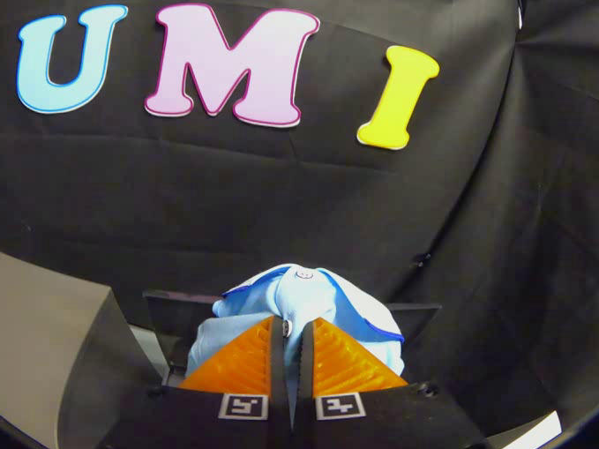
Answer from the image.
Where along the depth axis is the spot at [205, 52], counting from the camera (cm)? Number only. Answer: 49.9
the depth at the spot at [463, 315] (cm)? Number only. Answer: 81.8
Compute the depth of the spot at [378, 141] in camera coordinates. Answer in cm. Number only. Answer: 70.3
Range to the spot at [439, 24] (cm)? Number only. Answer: 51.1
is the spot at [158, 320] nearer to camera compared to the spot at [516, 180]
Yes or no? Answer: yes
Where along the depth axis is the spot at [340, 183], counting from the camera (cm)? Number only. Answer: 76.1
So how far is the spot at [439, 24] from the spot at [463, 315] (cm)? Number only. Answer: 101.7
